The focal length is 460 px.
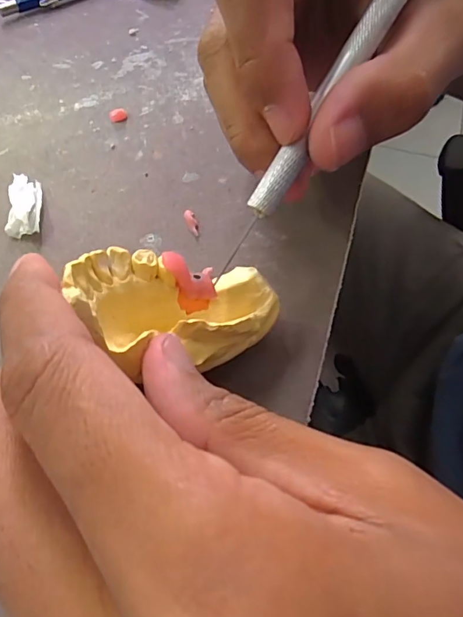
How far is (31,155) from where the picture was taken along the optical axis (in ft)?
0.584

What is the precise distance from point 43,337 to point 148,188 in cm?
11.6

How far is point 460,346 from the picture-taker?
44.4cm

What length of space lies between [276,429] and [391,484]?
2.2cm

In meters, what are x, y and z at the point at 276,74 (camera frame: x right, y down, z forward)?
(0.010, -0.060, 0.114)

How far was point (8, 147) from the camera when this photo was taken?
0.180 meters

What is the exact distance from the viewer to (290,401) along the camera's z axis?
0.140m

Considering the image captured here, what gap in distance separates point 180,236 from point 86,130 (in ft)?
0.239

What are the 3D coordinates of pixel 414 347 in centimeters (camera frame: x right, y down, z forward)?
(17.2, 3.3, 49.7)

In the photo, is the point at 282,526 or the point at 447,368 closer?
the point at 282,526

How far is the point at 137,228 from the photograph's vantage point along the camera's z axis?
0.546 ft

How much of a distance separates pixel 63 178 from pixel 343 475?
0.146m

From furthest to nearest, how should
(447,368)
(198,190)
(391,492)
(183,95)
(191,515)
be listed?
(447,368) → (183,95) → (198,190) → (391,492) → (191,515)

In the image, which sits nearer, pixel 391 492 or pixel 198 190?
pixel 391 492

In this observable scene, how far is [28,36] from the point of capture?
221 mm

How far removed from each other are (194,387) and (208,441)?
1.2 centimetres

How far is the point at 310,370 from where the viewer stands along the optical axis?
5.73 inches

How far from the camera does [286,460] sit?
3.76 inches

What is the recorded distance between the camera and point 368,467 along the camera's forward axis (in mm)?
94

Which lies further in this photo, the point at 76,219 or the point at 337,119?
the point at 76,219

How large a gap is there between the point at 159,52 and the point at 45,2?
7.9 cm

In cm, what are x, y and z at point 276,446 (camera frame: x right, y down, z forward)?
(0.8, 2.6, 9.7)

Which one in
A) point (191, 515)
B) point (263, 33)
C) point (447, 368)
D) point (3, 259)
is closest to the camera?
point (191, 515)
